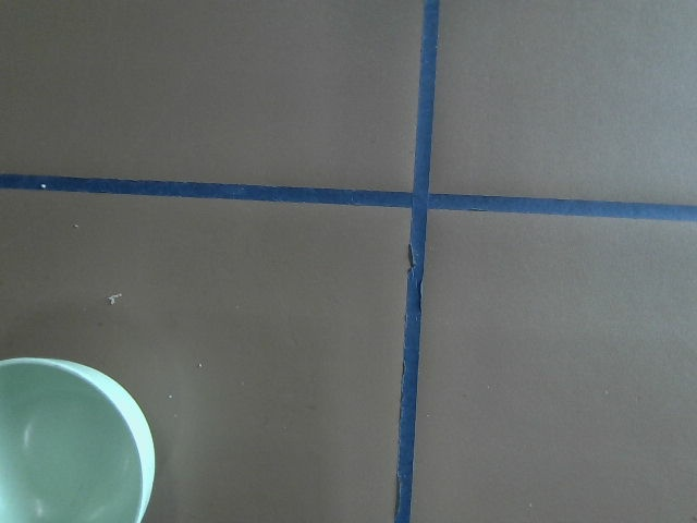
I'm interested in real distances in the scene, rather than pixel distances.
Between the point at (205, 282) and the point at (20, 77), the distance is 18.7 centimeters.
The segment joining the point at (392, 465) and the point at (282, 82) has a length of 26.0 centimeters.
From the look of it, the point at (609, 415) is 32.0 centimeters from the camera.
Along the camera's viewing axis, the point at (567, 312) is 32.2 centimeters out.
